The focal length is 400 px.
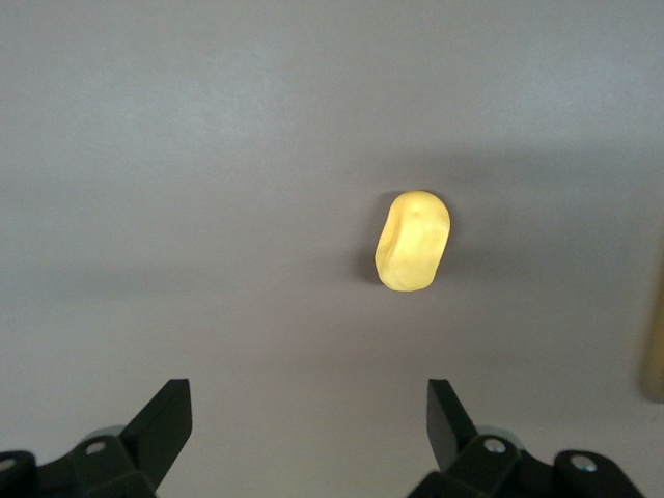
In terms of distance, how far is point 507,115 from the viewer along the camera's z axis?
1.160ft

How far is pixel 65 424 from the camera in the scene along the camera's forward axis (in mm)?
459

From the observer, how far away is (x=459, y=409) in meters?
0.126

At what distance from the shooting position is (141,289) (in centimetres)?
40.9

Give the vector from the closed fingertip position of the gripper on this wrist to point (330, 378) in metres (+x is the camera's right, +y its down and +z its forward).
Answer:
(0.005, 0.072, 0.268)

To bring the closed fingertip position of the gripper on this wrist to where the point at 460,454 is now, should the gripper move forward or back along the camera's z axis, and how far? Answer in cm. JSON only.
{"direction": "back", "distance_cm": 5.8}

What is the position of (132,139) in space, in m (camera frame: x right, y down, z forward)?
(-0.187, -0.105, 0.367)

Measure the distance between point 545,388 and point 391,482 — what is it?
0.206 m

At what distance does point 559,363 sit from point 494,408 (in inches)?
3.31

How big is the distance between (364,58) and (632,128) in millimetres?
245

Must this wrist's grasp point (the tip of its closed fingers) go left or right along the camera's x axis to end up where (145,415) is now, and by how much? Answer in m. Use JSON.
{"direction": "left", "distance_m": 0.048}

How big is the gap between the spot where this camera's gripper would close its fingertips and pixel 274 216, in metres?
0.245

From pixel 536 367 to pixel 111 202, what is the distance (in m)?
0.463

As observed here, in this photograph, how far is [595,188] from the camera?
14.56 inches

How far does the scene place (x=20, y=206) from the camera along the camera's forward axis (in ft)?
1.275

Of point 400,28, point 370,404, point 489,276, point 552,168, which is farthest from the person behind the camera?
point 370,404

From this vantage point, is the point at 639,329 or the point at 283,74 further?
the point at 639,329

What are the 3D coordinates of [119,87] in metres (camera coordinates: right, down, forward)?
(-0.192, -0.148, 0.355)

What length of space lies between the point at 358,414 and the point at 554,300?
238 millimetres

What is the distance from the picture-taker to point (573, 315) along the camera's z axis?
1.334 feet

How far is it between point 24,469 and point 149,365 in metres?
0.366

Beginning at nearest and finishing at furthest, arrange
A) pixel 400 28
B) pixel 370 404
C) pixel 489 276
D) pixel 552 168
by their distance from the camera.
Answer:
pixel 400 28 → pixel 552 168 → pixel 489 276 → pixel 370 404

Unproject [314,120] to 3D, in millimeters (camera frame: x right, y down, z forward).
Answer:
(-18, -118, 359)

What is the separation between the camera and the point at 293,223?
1.266 feet

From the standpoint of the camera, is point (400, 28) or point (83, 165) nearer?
point (400, 28)

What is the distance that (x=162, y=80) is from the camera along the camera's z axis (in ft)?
1.157

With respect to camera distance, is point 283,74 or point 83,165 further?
point 83,165
